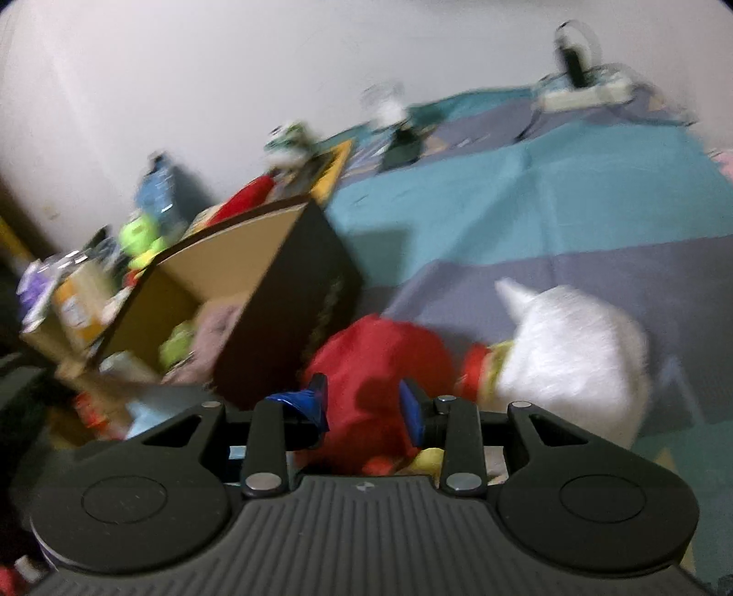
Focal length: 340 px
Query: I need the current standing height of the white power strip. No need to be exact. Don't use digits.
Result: three centimetres
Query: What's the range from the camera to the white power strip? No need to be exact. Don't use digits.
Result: thirty-two centimetres
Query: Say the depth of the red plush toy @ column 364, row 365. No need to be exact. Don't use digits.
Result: nineteen centimetres
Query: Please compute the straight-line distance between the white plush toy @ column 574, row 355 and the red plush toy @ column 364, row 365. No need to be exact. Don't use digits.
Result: eleven centimetres
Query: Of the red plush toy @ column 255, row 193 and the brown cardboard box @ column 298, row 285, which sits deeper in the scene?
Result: the red plush toy
